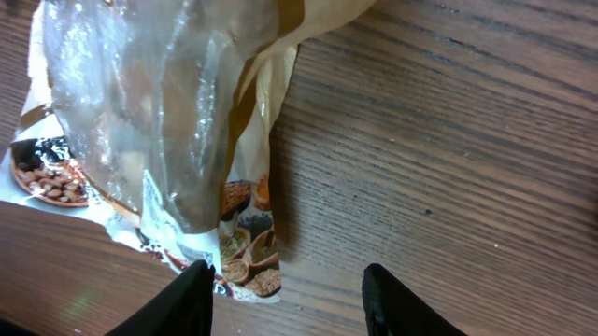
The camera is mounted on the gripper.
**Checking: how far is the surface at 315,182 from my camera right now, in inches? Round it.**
around 5 inches

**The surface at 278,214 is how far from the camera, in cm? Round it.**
around 15 centimeters

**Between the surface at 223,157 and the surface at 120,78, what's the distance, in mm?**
around 49 millimeters

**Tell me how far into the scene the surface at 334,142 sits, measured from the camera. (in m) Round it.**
around 0.13 meters

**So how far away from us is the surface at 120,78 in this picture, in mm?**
around 108 millimeters

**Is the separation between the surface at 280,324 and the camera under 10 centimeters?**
no

